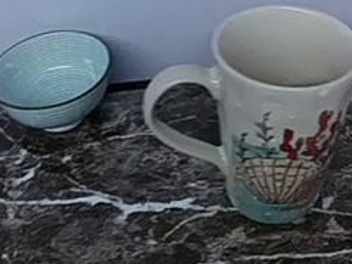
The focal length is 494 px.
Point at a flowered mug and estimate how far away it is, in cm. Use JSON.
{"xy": [279, 114], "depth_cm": 27.8}
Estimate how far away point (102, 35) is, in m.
0.476
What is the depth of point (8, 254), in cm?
33.5
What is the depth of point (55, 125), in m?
0.404
